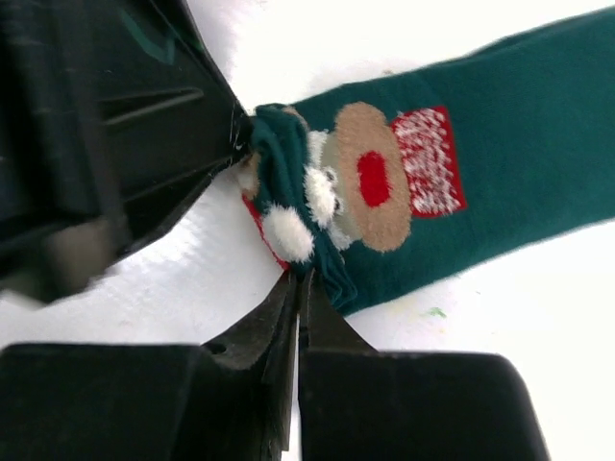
1. Say the depth of the surface at (143, 396). No need to be exact. Reply in plain English.
Roughly 3 centimetres.
2. the surface at (252, 216) or the surface at (217, 443) nearer to camera
Reply in plain English.
The surface at (217, 443) is nearer.
3. From the camera's point of view, is the surface at (300, 106) or the surface at (122, 155) farther away? Reply in plain English.
The surface at (300, 106), it's more distant.
4. Give me the difference in range between the surface at (576, 148) and the surface at (258, 423), the first being farther. No need to be exact. Reply in plain English.
It's 9 centimetres deeper.
5. Between the surface at (143, 396) and the surface at (252, 216), how far is it? No need to be exact. Reply in plain English.
About 12 centimetres.
6. Give me the direct distance from the surface at (576, 148) to the surface at (217, 443). No need to be exact. Reply in plain English.
Somewhere around 17 centimetres.
7. What's the 3D distance the surface at (122, 155) to the surface at (258, 423)? No need to be exact. Reply in plain English.
~6 centimetres
